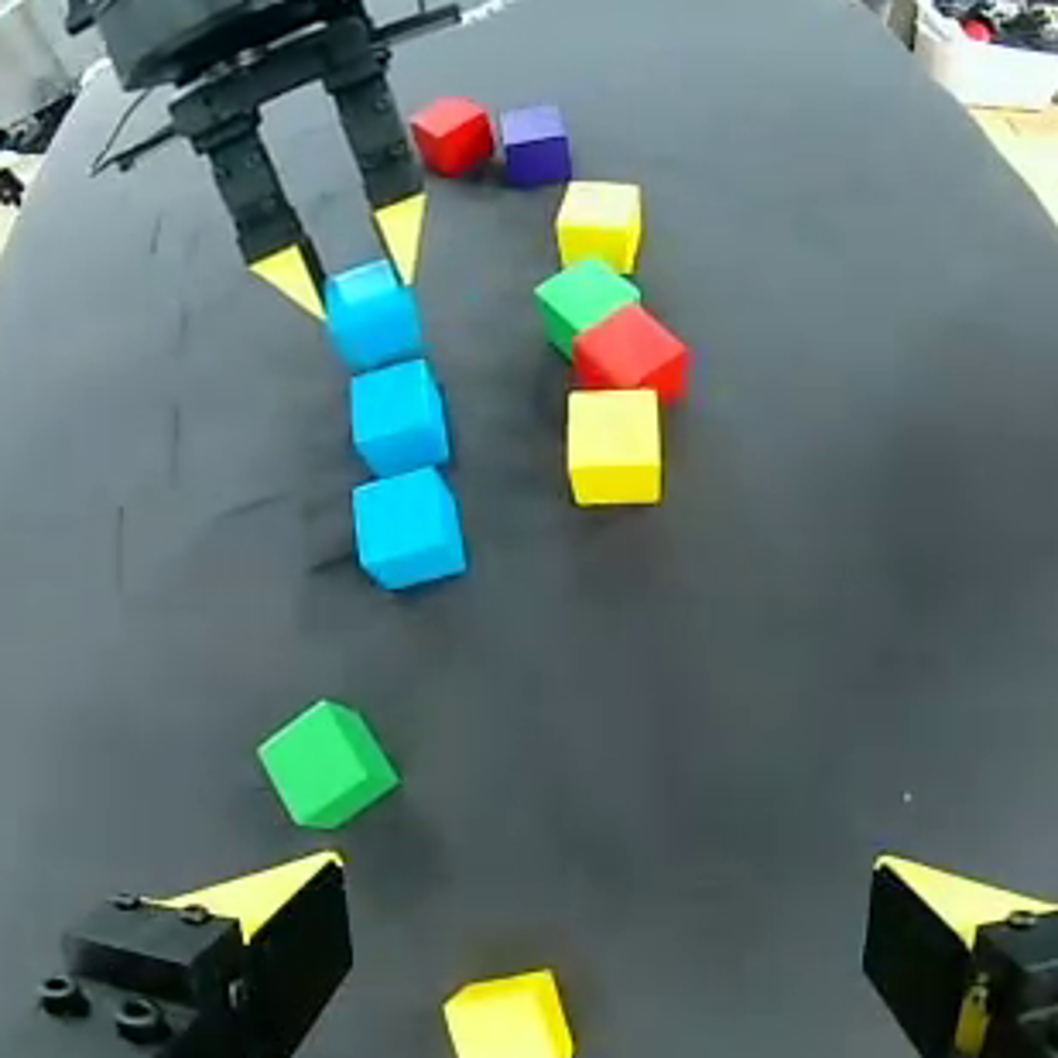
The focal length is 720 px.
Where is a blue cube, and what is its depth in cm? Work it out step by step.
Pixel: (409, 511)
Endpoints: (393, 477), (421, 582)
Span in pixels = √((421 - 393)² + (582 - 477)²) = 109 px
Real span ≈ 3.8 cm
Depth = focal length · real span / span in pixels = 720 · 3.8 / 109 = 25.1 cm
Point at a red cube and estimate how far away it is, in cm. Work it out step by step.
Pixel: (628, 350)
Endpoints: (576, 341), (691, 361)
Span in pixels = √((691 - 576)² + (361 - 341)²) = 117 px
Real span ≈ 4.2 cm
Depth = focal length · real span / span in pixels = 720 · 4.2 / 117 = 25.8 cm
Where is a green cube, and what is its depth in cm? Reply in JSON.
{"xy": [590, 289], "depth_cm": 25.7}
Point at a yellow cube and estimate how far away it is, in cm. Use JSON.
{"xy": [508, 1025], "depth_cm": 18.4}
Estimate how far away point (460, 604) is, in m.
0.255
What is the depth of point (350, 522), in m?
0.268
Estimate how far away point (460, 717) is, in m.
0.243
